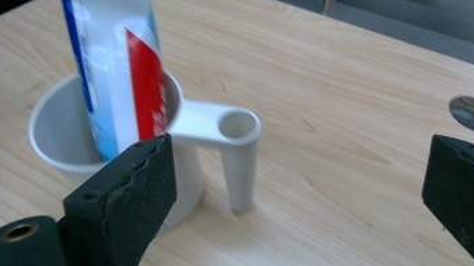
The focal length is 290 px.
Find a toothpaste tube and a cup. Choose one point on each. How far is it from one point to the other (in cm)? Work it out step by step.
Toothpaste tube: at (107, 4), depth ≈ 13.2 cm
Cup: at (220, 126), depth ≈ 14.7 cm
Offset across the image ≈ 7.4 cm
Depth offset = 14.7 - 13.2 = 1.5 cm
Total distance = √(offset across the image² + depth offset²) = √(7.4² + 1.5²) = 7.6 cm
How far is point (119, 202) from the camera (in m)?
0.063
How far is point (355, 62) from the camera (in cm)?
33.7
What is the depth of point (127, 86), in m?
0.145
